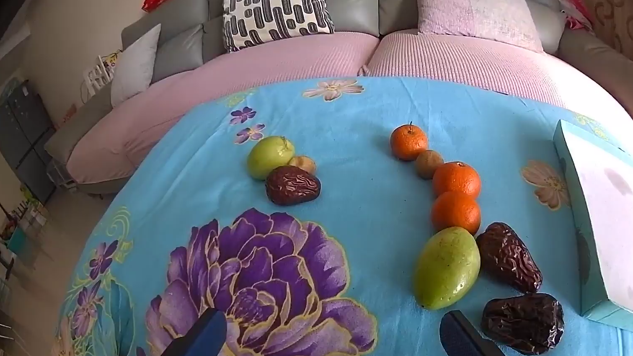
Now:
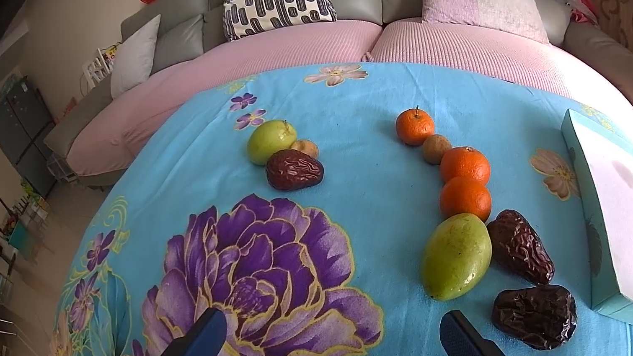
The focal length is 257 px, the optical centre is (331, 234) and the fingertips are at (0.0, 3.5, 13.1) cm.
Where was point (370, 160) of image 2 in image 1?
[365, 175]
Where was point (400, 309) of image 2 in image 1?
[393, 318]
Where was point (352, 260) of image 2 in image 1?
[348, 272]
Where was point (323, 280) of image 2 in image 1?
[320, 291]
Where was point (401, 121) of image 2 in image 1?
[395, 137]
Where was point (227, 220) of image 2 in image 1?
[228, 233]
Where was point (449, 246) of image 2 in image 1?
[438, 258]
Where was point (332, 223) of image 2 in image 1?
[328, 237]
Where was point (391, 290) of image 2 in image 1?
[385, 300]
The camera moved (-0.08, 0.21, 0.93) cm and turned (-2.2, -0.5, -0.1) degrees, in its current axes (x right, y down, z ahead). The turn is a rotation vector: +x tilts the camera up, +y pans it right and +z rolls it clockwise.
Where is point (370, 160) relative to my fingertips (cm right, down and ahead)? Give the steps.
Match in image 1: (365, 175)
Lens distortion: small
With the camera's turn undone = (365, 175) rotated by (2.2, 0.5, 0.1) degrees = (368, 164)
Disparity in y = 164 − 160 = 4 px, too small to triangulate
Depth by eye ≈ 20.8 cm
Right of the camera ≈ 3.3 cm
Down from the camera ≈ -6.3 cm
Offset = (right, down, depth) − fingertips = (3.3, -6.3, 20.8) − (0.0, 3.5, 13.1) = (3.3, -9.8, 7.7) cm
Between the fingers? no
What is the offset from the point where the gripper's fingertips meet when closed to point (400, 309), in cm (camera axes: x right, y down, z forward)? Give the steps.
Match in image 1: (393, 318)
Lens distortion: small
With the camera's turn undone = (393, 318) rotated by (2.2, 0.5, 0.1) degrees = (395, 307)
Disparity in x = 395 − 400 = -5 px, too small to triangulate
Depth by eye ≈ 13.6 cm
Right of the camera ≈ 3.9 cm
Down from the camera ≈ 4.2 cm
Offset = (right, down, depth) − fingertips = (3.9, 4.2, 13.6) − (0.0, 3.5, 13.1) = (3.9, 0.7, 0.5) cm
Between the fingers? maybe
